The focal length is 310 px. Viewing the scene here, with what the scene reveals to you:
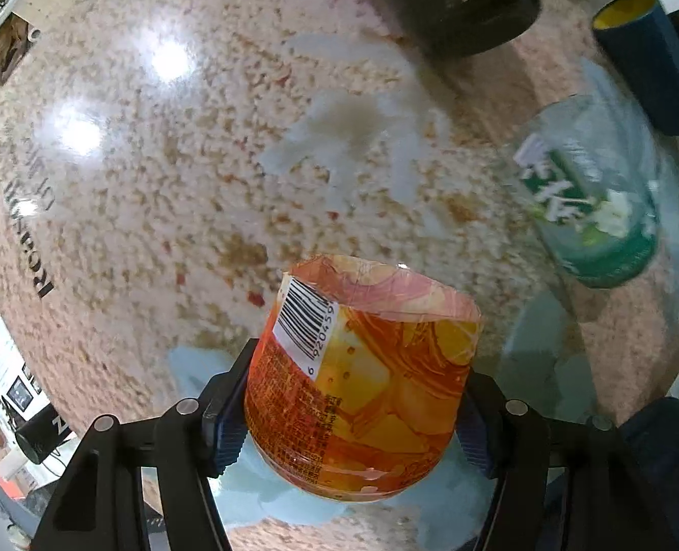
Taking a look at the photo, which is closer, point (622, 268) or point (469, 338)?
point (469, 338)

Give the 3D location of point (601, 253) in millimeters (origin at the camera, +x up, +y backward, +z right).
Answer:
(8, -97, 109)

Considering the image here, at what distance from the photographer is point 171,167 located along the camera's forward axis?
12.6 cm

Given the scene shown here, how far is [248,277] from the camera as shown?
13.7cm

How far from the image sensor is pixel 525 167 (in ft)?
0.320

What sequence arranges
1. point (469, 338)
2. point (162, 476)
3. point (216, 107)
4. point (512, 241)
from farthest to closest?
point (512, 241) → point (216, 107) → point (469, 338) → point (162, 476)

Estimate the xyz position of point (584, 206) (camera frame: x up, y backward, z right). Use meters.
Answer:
(0.026, -0.091, 0.094)

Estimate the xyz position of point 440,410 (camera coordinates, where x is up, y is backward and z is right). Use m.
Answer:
(-0.032, -0.067, 0.023)

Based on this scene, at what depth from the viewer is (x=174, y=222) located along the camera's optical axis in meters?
0.130

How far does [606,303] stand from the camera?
0.158 m

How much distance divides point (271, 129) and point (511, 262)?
0.447 ft

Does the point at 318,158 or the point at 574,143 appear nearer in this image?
the point at 574,143

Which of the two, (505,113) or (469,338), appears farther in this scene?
(505,113)

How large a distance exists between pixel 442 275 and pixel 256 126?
11.1 cm

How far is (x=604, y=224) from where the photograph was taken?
3.50 inches

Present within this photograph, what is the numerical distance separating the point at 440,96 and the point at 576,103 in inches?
2.71

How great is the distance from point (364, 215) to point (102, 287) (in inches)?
5.59

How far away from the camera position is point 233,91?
12.3 centimetres

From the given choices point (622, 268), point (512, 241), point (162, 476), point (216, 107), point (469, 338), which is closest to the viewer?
point (162, 476)

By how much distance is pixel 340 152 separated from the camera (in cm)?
13.2

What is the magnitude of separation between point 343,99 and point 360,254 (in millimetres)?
73

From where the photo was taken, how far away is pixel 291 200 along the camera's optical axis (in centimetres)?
13.3

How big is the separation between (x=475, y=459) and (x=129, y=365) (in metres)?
0.167
